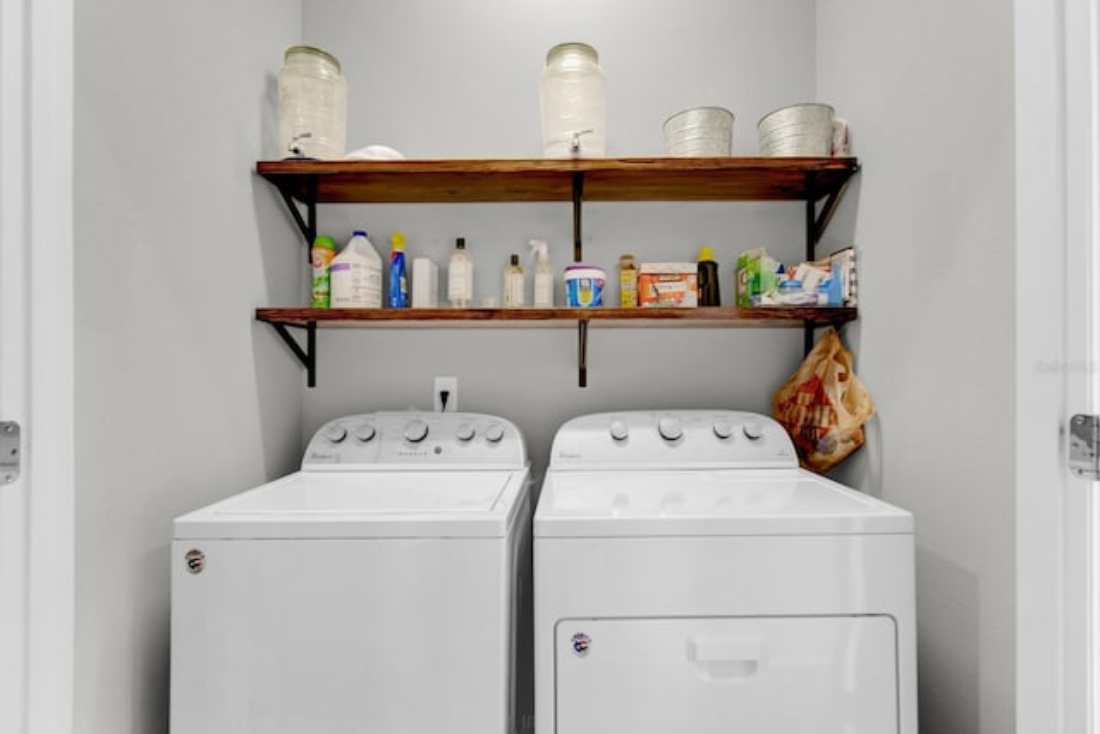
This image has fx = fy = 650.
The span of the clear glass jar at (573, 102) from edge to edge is 17 cm.
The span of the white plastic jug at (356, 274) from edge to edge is 15 cm.
